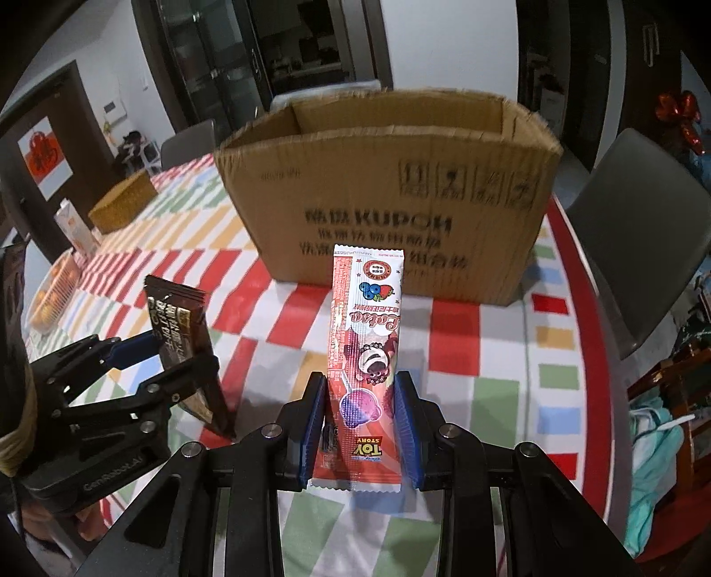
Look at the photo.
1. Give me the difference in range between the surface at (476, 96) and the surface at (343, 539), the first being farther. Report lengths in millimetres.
About 50 millimetres
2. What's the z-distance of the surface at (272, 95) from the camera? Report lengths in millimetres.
About 1211 millimetres
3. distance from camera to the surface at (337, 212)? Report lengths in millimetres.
About 180 millimetres
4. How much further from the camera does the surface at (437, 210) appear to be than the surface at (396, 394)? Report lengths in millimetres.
About 48 millimetres
